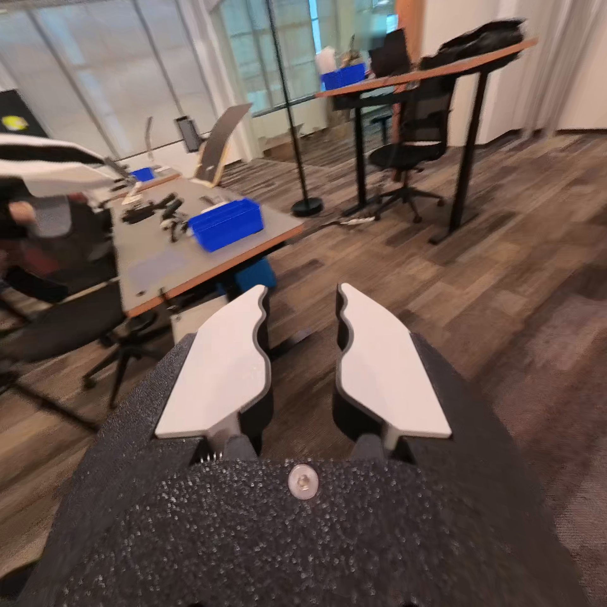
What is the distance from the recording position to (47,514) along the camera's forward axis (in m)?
1.132

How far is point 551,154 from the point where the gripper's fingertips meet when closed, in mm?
4153

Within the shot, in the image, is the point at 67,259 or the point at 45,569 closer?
the point at 45,569

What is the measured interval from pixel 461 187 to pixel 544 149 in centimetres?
218.1

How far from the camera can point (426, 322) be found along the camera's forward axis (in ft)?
4.837

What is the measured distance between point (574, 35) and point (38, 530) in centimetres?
572.8

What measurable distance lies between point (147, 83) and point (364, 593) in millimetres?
6996

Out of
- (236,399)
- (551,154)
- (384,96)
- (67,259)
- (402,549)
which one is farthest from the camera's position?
(551,154)

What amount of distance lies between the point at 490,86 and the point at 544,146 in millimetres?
946

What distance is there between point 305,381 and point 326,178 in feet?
11.243

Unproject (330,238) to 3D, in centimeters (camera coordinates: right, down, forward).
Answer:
(25.7, -62.5, 245.1)

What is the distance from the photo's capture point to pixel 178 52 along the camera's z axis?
15.864 ft

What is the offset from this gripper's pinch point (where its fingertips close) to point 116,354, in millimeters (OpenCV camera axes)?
(-1156, 322, 1433)

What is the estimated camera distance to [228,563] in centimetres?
4.0

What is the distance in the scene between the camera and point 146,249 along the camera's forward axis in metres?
1.270

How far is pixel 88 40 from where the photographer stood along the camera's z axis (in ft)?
13.769

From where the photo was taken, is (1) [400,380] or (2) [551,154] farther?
(2) [551,154]

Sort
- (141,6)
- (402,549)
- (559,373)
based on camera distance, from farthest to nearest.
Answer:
(141,6) > (559,373) > (402,549)

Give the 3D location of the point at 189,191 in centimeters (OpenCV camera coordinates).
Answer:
(-92.1, -91.1, 206.4)

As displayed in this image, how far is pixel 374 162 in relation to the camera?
2.215 meters

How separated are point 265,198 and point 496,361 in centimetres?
350.3

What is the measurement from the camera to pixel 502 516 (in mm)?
48

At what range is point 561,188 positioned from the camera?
2252 millimetres

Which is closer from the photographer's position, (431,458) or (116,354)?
(431,458)

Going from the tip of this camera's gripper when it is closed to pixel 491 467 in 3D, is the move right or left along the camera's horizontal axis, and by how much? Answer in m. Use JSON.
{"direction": "right", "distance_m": 0.041}

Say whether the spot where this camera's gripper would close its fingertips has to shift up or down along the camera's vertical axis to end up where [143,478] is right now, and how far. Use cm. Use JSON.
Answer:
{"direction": "down", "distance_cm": 4.5}

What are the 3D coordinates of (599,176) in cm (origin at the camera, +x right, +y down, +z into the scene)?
(261.9, -112.1, 225.6)
